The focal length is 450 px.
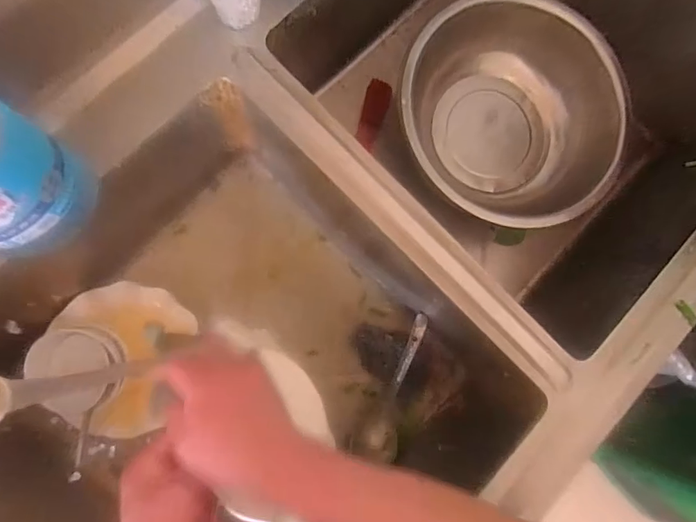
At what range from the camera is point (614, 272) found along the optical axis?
0.584 meters

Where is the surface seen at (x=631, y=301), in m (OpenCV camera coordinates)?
(0.327, 0.047, 0.510)

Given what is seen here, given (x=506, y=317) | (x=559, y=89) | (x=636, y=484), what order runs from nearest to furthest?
(x=506, y=317) → (x=559, y=89) → (x=636, y=484)

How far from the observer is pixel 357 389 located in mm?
686

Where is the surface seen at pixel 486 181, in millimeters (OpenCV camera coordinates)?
(222, -126, 712)

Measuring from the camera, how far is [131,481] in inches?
13.25

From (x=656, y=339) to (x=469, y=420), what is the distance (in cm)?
27.5

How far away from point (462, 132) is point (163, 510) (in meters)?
0.649

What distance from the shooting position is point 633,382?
1.607ft

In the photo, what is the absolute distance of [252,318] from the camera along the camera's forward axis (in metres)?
0.687

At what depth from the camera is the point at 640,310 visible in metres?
0.503

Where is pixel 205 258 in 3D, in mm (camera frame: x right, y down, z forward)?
(-213, -4, 674)

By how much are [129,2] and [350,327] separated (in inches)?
19.51

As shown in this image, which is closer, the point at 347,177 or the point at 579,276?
the point at 347,177

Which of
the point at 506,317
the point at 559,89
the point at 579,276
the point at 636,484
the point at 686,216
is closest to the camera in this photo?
the point at 506,317

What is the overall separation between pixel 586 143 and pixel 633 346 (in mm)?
327

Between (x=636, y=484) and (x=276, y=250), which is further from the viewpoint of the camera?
(x=636, y=484)

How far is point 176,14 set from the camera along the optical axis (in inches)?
18.18

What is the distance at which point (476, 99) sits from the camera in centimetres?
72.2

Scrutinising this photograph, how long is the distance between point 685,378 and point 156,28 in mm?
1033

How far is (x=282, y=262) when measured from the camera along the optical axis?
2.298ft

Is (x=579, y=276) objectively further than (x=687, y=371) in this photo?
No

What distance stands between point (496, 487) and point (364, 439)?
240 mm
